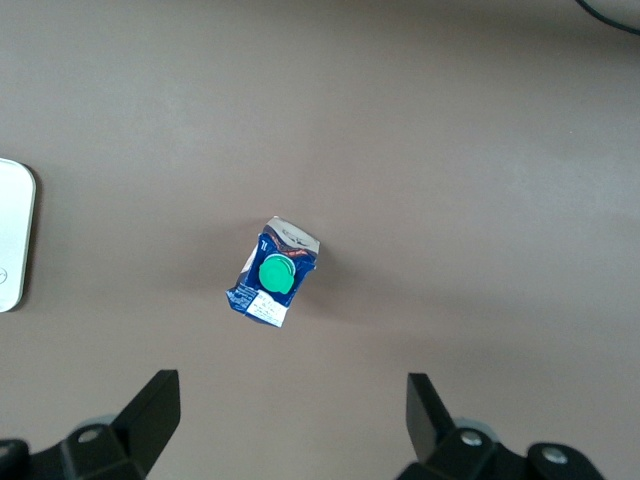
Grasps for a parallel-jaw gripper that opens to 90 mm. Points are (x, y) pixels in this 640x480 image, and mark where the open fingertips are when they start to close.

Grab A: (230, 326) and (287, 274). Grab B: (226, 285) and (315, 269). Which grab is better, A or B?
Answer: B

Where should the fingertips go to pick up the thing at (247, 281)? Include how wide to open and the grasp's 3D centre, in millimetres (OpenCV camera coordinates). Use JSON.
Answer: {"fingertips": [[240, 262], [304, 299]], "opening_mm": 73, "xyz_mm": [-49, 39, 382]}

